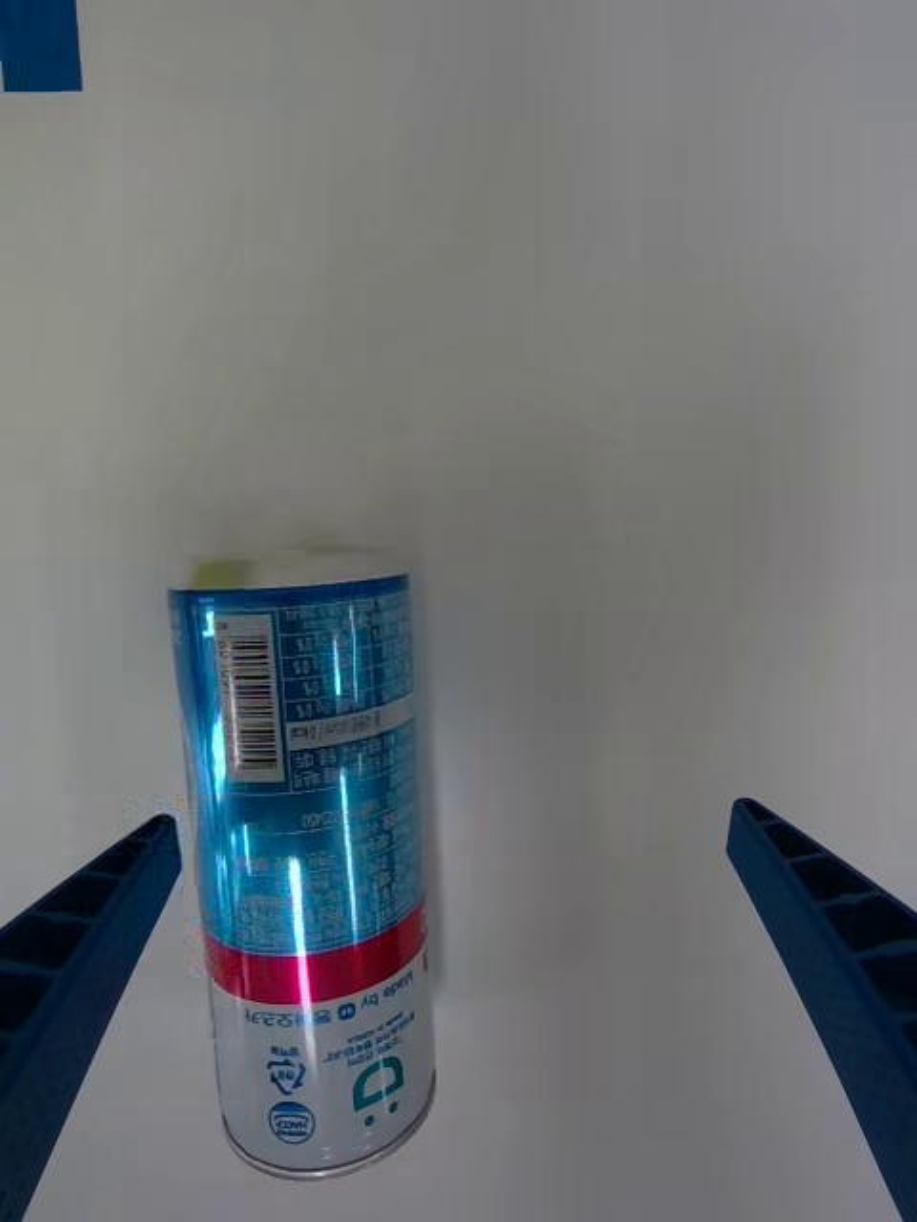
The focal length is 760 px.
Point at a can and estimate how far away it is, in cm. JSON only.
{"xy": [308, 879], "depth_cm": 15.0}
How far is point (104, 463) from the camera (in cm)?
18.9
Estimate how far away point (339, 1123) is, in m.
0.157
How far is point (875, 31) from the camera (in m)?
0.177
